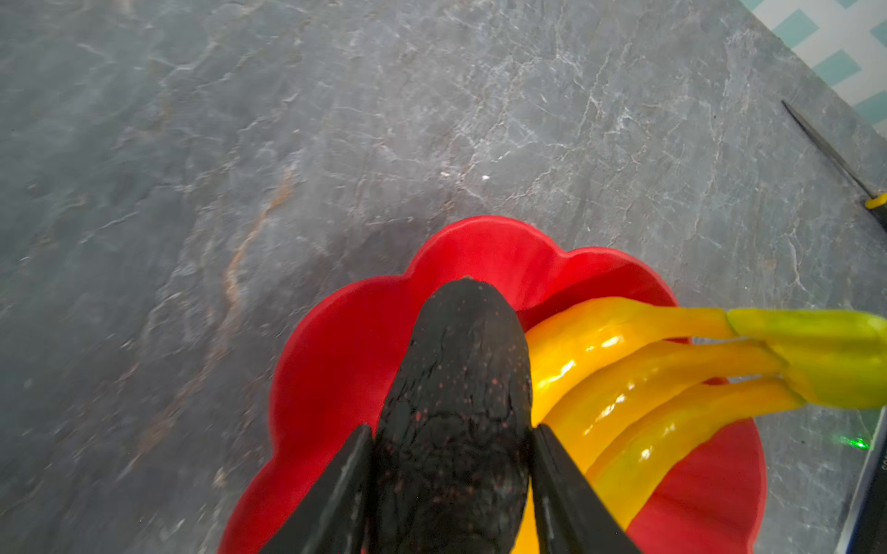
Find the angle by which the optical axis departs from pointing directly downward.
15°
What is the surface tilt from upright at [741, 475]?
47°
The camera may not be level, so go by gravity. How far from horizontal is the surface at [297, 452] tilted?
51°
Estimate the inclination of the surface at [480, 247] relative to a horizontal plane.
46°
